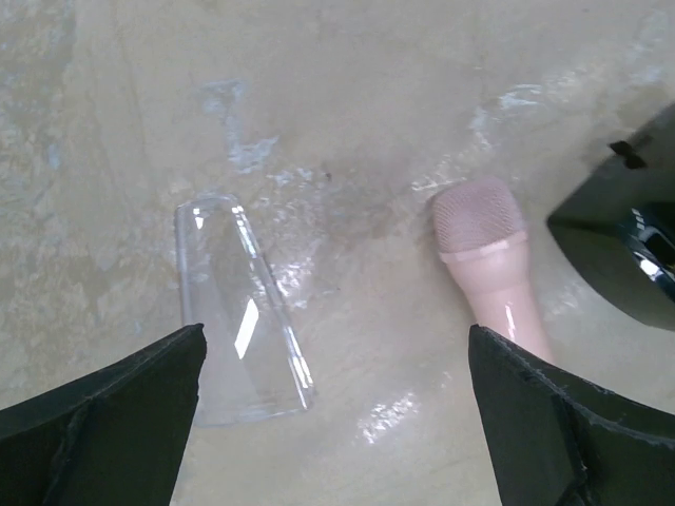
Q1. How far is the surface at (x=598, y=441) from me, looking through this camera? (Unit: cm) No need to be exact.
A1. approximately 7 cm

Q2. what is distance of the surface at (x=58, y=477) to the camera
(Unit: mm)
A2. approximately 76 mm

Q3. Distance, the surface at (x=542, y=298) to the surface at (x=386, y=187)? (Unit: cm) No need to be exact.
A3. approximately 12 cm

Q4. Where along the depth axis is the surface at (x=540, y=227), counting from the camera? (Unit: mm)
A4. approximately 261 mm

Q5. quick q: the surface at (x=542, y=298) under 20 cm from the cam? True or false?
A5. false

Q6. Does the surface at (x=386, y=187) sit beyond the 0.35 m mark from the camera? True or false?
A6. false

